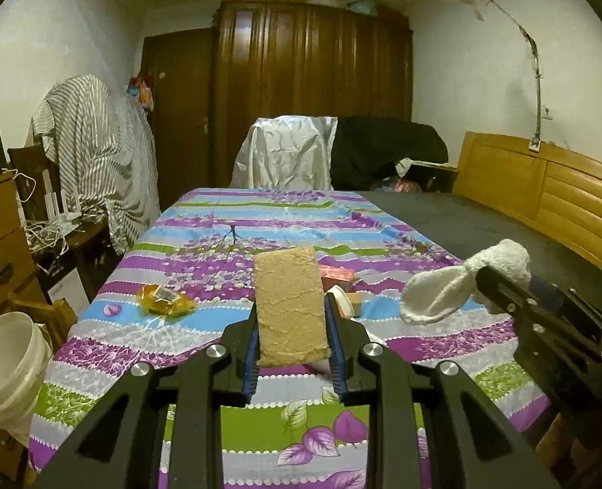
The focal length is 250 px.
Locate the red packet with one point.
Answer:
(337,274)

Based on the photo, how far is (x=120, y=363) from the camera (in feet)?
0.842

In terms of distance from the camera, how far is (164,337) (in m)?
0.328

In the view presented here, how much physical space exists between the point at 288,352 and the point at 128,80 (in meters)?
2.941

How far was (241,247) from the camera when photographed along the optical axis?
2.148ft

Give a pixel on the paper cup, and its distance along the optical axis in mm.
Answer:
(345, 300), 361 mm

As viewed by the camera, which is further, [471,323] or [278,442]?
[471,323]

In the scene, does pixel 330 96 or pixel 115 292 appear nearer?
pixel 115 292

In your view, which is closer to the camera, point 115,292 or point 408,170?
point 115,292

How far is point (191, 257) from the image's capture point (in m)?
0.586

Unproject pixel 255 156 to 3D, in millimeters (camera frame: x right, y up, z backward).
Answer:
(-298, 584, -1595)

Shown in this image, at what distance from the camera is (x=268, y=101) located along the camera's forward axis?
188.7 cm

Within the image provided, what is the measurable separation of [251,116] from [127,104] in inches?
42.58

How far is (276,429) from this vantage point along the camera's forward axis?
0.717 feet

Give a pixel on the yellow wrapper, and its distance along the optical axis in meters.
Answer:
(165, 300), 0.372 meters

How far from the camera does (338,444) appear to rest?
0.201 metres

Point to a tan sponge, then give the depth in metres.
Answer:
(291, 306), 0.092 metres

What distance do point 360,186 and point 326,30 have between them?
1.554 m

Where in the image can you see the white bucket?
(3, 366)

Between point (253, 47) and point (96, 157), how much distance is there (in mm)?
1563

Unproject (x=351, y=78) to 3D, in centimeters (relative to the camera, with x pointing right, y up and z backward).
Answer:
(47.4, 153.2, -194.1)

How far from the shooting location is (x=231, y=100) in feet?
5.955
